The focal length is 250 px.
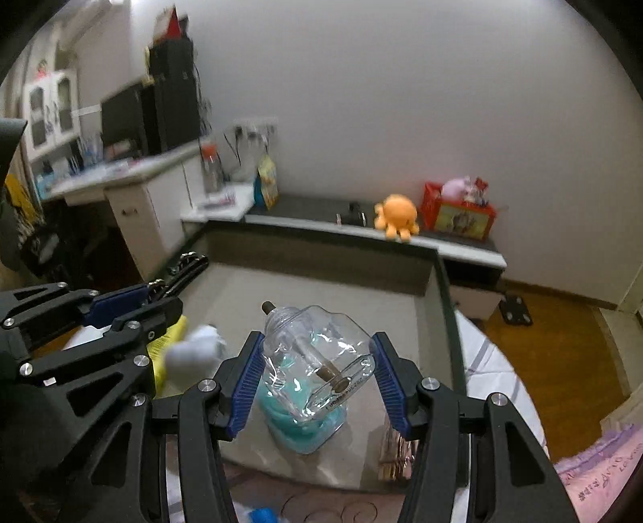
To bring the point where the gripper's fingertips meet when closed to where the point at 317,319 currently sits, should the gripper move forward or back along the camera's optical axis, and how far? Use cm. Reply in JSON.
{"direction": "back", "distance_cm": 1.8}

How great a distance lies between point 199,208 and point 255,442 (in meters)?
1.113

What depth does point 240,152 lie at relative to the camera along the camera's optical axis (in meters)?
1.108

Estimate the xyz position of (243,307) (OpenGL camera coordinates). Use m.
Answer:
(-0.076, -0.033, -0.249)

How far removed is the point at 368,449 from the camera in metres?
0.145

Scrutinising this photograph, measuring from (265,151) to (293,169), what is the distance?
0.549 feet

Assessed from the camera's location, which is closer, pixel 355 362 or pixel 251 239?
pixel 355 362

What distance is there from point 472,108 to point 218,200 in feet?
4.186

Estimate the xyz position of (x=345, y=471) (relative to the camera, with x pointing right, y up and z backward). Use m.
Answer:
(0.020, -0.135, -0.132)

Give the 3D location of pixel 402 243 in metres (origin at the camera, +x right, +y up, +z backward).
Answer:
(0.092, 0.034, -0.254)

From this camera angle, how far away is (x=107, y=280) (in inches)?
50.42

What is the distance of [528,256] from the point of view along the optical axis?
1145 millimetres

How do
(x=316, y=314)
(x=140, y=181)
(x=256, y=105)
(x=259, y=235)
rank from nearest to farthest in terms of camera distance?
(x=316, y=314), (x=259, y=235), (x=140, y=181), (x=256, y=105)

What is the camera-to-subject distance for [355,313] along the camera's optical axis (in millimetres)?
247

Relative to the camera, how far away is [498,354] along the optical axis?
0.659 ft

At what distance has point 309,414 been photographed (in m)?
0.091

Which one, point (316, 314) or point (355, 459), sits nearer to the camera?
point (316, 314)

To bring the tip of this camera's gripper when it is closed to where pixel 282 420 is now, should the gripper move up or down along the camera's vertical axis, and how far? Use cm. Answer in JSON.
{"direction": "down", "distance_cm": 5.3}

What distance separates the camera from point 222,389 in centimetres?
7.3

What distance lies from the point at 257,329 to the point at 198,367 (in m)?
0.086

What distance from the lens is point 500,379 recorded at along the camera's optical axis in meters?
0.178

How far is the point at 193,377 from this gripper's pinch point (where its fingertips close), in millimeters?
96

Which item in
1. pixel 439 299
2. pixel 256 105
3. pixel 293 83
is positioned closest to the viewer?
pixel 439 299

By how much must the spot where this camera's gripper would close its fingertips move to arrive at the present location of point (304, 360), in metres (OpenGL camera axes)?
(-0.006, 0.001, 0.030)

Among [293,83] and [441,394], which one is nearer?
[441,394]

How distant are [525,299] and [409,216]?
1.149 metres

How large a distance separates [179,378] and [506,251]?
1.628 m
